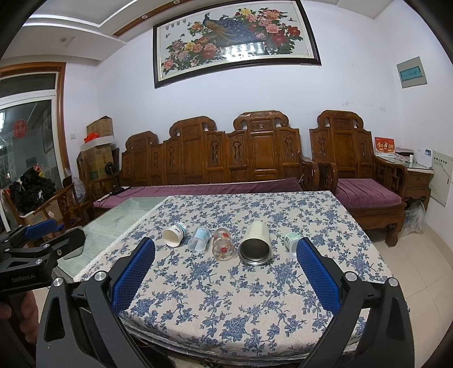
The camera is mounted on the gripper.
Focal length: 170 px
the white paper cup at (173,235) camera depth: 565 mm
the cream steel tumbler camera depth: 448 mm
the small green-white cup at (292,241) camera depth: 441 mm
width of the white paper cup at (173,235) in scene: 63 mm
